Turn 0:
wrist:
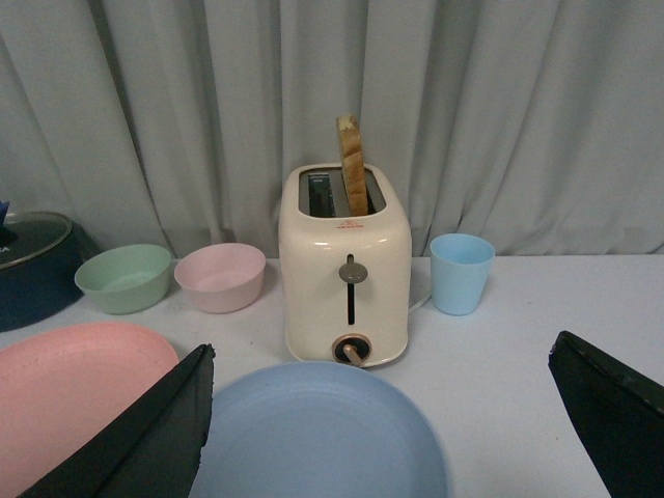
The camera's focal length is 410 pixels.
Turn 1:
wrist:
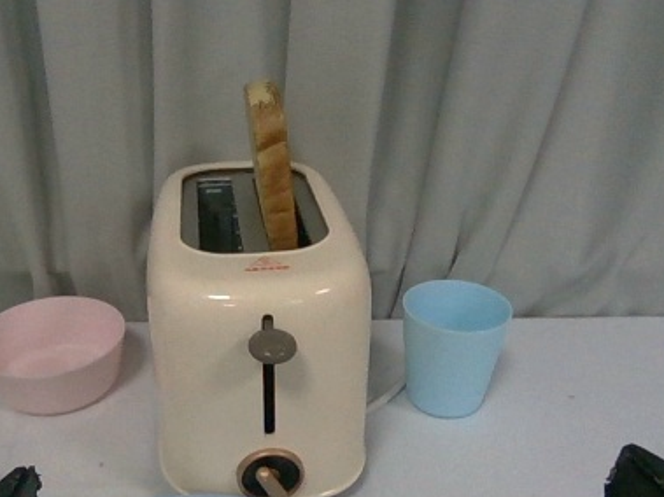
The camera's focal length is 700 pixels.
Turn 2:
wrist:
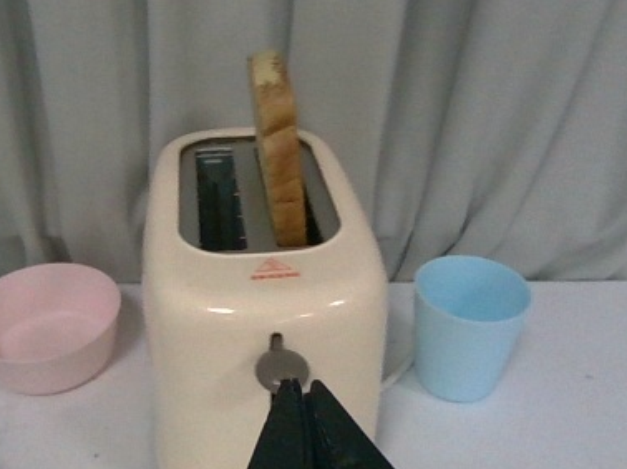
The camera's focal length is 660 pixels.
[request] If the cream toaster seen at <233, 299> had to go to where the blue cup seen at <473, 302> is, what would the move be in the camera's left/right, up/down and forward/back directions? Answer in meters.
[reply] right by 0.176m; down by 0.016m; forward by 0.163m
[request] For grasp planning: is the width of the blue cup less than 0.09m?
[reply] yes
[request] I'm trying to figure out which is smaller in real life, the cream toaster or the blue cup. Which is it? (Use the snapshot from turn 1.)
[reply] the blue cup
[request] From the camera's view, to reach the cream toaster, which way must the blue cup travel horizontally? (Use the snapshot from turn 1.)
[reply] left
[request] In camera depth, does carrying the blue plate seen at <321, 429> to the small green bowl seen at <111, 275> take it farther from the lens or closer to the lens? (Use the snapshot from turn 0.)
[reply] farther
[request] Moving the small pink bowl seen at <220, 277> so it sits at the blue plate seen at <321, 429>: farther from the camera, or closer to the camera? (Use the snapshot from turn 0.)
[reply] closer
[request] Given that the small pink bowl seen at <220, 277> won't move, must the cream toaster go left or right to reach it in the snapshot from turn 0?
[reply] left
